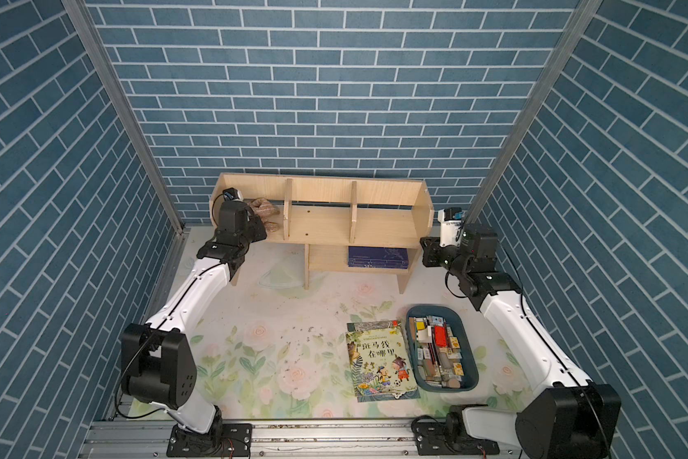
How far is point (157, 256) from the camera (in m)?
1.115
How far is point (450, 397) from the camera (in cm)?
81.7
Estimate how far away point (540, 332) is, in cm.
48.2
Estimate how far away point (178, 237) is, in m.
1.249
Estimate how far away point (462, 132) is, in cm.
97.0
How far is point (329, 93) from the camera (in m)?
0.872
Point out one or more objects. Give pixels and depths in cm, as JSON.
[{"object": "children's picture book", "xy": [383, 371], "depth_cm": 85.3}]
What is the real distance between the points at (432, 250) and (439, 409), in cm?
43.0
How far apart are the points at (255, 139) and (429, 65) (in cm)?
54.6
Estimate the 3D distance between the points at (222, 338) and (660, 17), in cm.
123.4
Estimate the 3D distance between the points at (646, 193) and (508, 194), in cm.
42.6
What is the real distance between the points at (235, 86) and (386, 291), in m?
0.791
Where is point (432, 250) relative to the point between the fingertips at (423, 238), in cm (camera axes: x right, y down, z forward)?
-1.5, 3.4, -10.1
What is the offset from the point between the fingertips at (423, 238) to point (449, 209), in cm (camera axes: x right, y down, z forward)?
1.7, -6.3, -11.8
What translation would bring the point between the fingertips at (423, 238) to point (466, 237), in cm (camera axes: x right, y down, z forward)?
1.5, 0.6, -20.0
